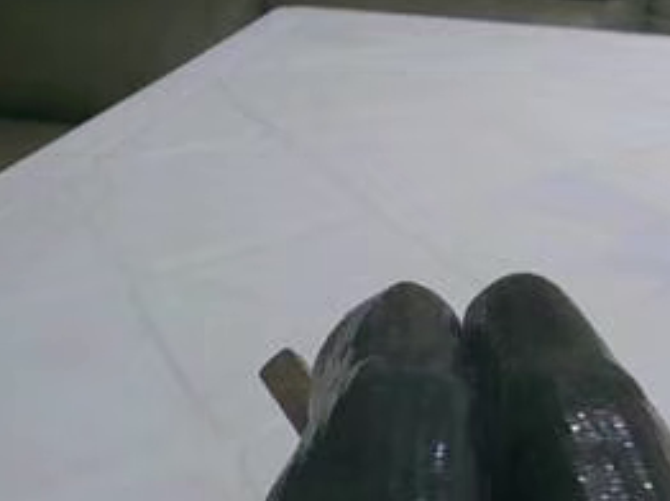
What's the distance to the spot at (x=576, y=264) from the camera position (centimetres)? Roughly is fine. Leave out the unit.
37
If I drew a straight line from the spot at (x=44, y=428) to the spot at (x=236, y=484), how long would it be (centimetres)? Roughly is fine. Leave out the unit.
6
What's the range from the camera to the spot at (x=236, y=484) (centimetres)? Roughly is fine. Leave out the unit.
25
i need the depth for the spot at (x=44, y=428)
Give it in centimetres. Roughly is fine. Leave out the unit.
27
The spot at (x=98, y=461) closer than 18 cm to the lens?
no
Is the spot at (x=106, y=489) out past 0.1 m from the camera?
yes
